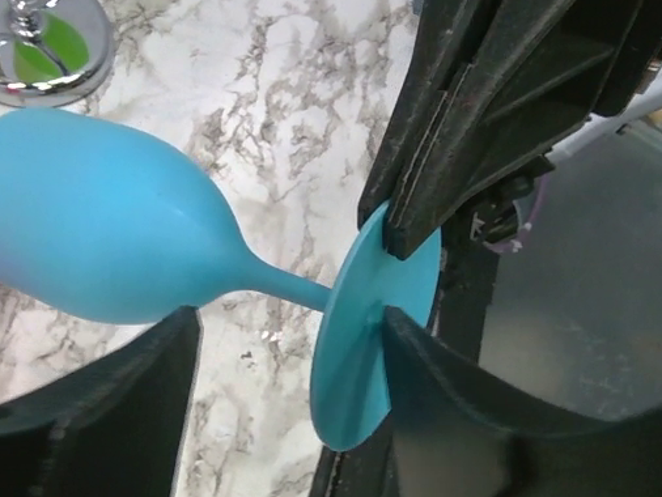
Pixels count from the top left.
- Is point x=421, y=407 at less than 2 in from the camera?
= Nope.
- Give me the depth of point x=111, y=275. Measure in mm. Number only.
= 163
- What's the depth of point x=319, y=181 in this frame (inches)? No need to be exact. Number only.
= 21
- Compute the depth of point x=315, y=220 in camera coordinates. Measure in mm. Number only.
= 522
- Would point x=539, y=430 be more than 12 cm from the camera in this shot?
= Nope.
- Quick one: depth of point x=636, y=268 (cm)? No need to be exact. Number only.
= 70
